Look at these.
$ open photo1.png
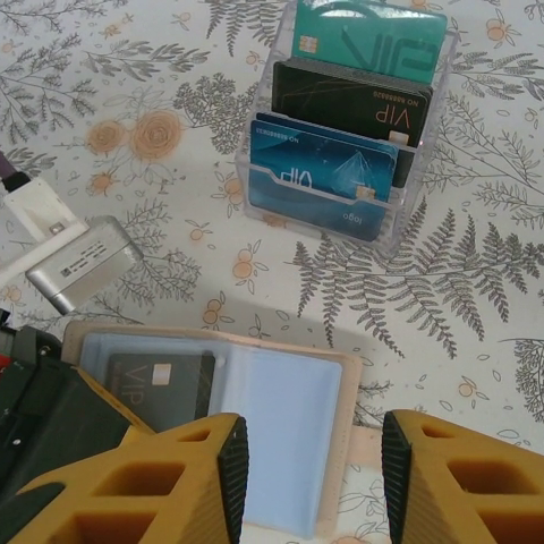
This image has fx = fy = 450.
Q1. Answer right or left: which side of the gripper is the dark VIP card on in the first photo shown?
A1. right

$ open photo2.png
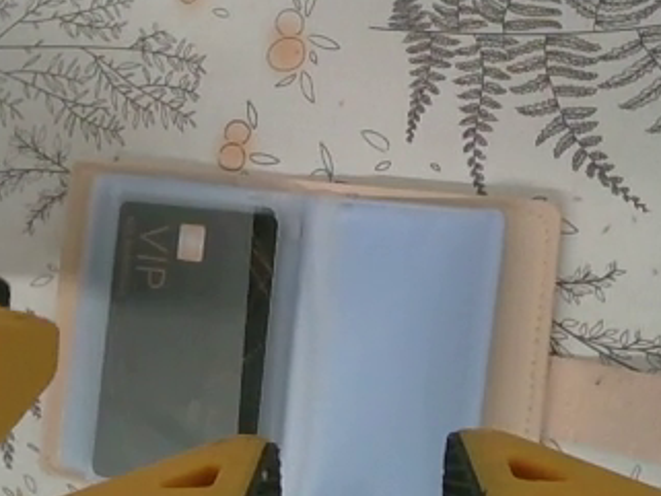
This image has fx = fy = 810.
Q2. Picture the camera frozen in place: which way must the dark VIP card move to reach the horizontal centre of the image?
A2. right

